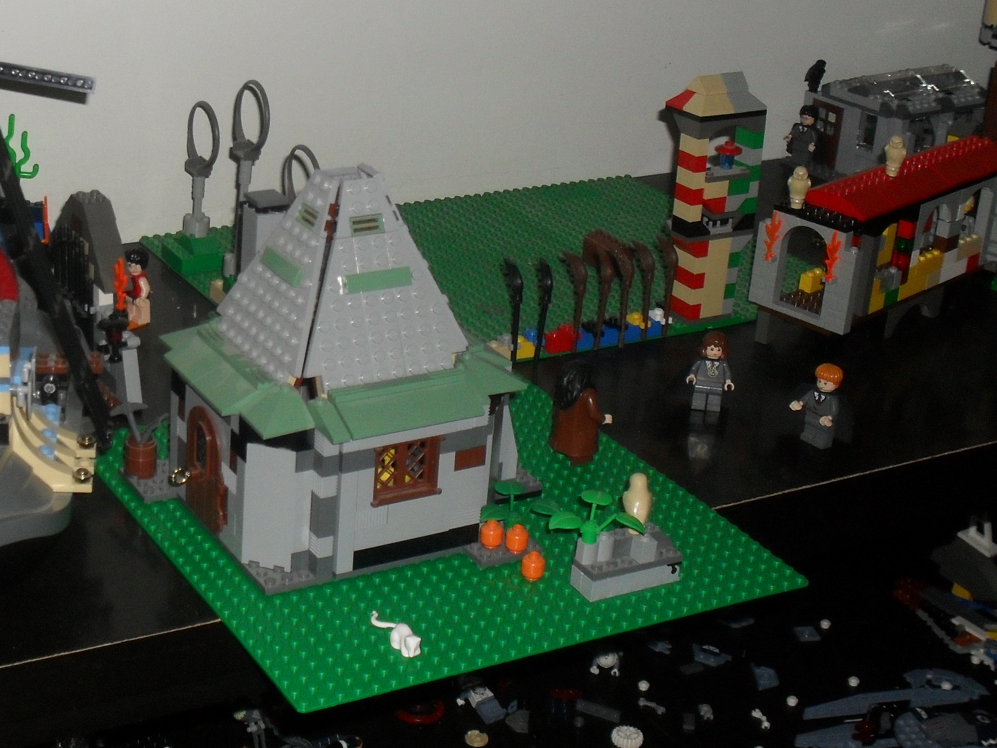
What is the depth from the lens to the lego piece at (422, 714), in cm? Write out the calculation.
Edges: (395, 716), (445, 706)
True size parallel to the image plane ≈ 3.6 cm
Apparent size = √((445 - 395)² + (716 - 706)²) = 51 px
Focal length ≈ 1810 px
Distance from the camera = focal length × true size / apparent size = 1810 × 3.6 / 51 = 127.8 cm
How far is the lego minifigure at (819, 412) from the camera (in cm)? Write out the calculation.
Edges: (822, 363), (815, 447)
True size parallel to the image plane ≈ 4.3 cm
Apparent size = √((822 - 815)² + (447 - 363)²) = 84 px
Distance from the camera = focal length × true size / apparent size = 1810 × 4.3 / 84 = 92.7 cm
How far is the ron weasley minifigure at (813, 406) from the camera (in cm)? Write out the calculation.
Edges: (824, 363), (816, 448)
True size parallel to the image plane ≈ 4.3 cm
Apparent size = √((824 - 816)² + (448 - 363)²) = 85 px
Distance from the camera = focal length × true size / apparent size = 1810 × 4.3 / 85 = 91.6 cm
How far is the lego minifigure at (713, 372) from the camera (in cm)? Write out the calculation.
Edges: (706, 336), (718, 413)
True size parallel to the image plane ≈ 4.2 cm
Apparent size = √((718 - 706)² + (413 - 336)²) = 78 px
Distance from the camera = focal length × true size / apparent size = 1810 × 4.2 / 78 = 97.5 cm
